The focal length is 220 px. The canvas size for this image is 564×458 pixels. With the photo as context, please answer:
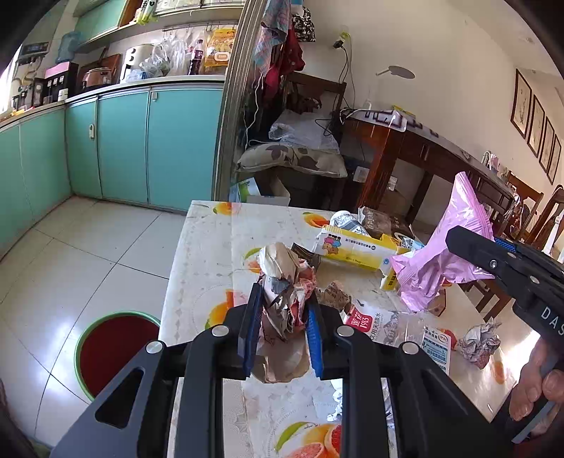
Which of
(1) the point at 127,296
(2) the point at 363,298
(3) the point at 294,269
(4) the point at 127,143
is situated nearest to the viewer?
(3) the point at 294,269

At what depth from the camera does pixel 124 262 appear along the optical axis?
0.77 metres

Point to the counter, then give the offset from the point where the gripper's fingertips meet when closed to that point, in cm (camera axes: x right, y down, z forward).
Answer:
[208,261], offset (-10.2, -0.2, 15.7)

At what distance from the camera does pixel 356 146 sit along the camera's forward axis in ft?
4.57

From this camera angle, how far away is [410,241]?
0.32 m

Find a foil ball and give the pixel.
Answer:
(481, 342)

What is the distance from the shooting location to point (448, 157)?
57.3 cm

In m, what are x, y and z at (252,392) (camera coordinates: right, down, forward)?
(-0.027, 0.140, 0.158)

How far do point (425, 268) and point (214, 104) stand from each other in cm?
100.9

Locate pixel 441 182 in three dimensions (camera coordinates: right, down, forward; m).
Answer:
(1.371, -0.474, 1.459)

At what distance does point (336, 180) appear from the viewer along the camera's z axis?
1.12m

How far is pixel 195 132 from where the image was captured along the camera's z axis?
0.89 meters

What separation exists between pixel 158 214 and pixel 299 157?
0.85 metres

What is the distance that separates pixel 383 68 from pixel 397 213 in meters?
1.18

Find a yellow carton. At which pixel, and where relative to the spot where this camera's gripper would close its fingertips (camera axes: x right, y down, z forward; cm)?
(356, 252), offset (10.3, -1.4, 15.9)

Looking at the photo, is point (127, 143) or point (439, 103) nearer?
point (127, 143)

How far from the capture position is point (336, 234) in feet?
0.93

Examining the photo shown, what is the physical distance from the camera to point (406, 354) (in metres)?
0.06

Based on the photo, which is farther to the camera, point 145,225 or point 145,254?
point 145,225

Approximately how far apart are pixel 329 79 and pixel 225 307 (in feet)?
4.87

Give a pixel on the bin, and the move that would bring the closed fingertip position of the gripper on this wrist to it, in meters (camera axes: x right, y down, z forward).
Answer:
[116,349], offset (-0.404, 0.237, 0.229)
